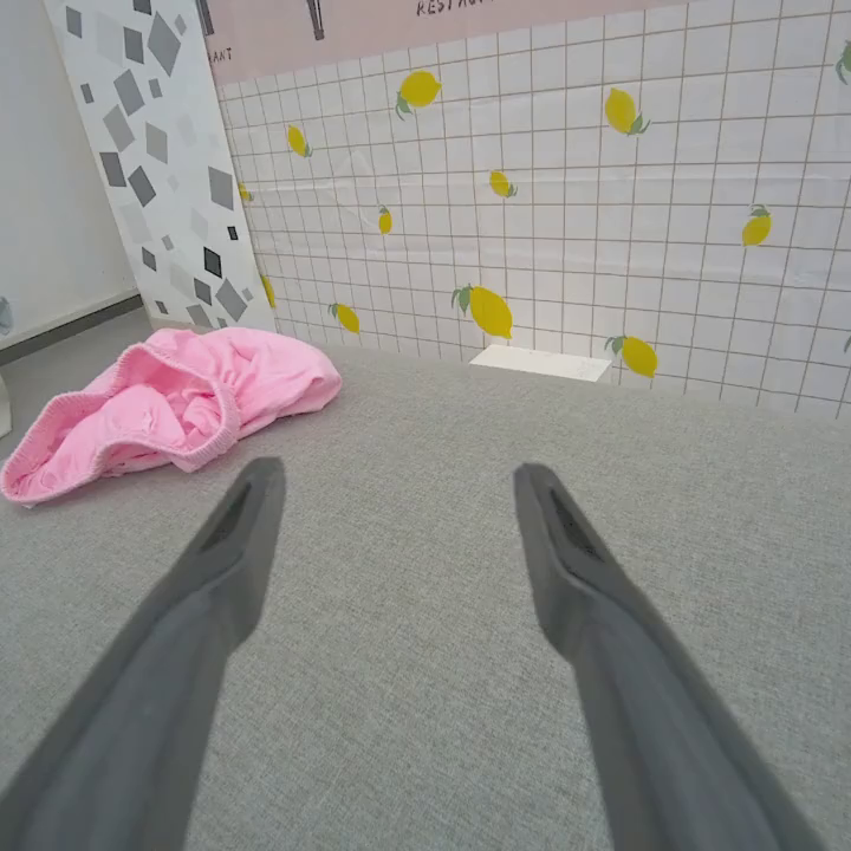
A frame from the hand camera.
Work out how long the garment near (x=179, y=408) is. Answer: 9.1 inches
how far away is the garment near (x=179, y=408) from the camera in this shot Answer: 16.5 inches
